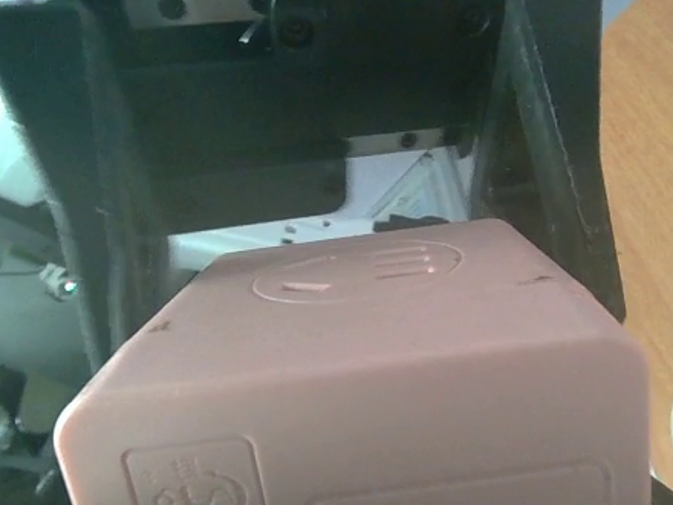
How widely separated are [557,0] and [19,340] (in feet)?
8.78

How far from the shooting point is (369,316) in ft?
0.23

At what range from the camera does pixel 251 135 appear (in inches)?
5.99

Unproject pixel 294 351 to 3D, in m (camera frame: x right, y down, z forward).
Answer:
(-0.004, 0.010, 0.062)

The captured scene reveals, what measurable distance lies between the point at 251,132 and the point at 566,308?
0.348ft

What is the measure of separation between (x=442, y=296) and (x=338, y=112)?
89 mm

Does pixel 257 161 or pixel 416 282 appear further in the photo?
pixel 257 161

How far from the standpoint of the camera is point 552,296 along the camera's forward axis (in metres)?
0.07

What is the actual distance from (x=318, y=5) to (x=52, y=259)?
38.1 cm

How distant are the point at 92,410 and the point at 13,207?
15.94 inches

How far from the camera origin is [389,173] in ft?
2.55

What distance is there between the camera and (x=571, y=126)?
0.382 feet

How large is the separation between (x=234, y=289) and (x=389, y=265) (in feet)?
0.07

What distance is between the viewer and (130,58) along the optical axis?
0.456 ft

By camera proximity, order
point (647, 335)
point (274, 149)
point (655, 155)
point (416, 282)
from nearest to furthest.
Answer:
point (416, 282) → point (274, 149) → point (647, 335) → point (655, 155)

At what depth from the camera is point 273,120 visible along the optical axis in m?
0.15

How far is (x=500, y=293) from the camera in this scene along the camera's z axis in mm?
71

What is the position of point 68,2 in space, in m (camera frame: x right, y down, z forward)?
(-0.050, -0.046, 0.118)

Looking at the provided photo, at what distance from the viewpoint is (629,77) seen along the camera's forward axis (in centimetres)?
52.6

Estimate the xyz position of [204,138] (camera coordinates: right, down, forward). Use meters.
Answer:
(-0.032, -0.027, 0.150)

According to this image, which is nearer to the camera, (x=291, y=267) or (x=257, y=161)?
(x=291, y=267)

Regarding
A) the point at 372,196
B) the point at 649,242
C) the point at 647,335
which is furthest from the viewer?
the point at 372,196

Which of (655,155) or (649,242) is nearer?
(649,242)
